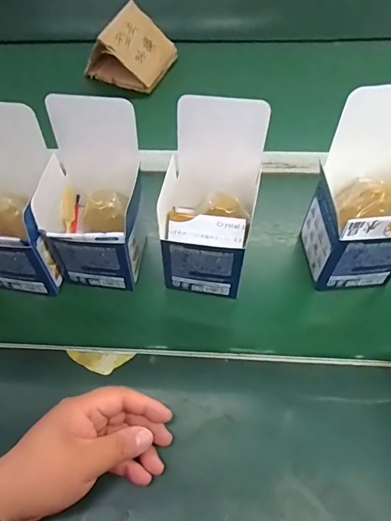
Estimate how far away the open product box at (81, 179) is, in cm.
42.3
